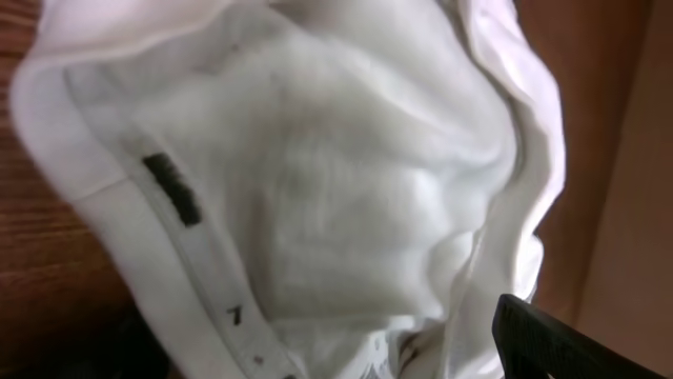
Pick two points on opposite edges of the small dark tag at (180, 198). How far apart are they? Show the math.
Physical size: about 2.0 cm
Endpoints: (153, 155), (197, 223)
Size in the image = sqrt((197 - 153)^2 + (223 - 155)^2) = 81 px
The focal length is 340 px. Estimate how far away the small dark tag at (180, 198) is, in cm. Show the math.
Distance from the camera = focal length * physical size / size in the image = 340 * 2.0 / 81 = 8.4 cm
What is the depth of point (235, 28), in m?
0.089
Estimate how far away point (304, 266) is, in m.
0.110
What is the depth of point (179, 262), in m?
0.084
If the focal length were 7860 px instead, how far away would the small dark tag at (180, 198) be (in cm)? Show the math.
Distance from the camera = focal length * physical size / size in the image = 7860 * 2.0 / 81 = 194.1 cm
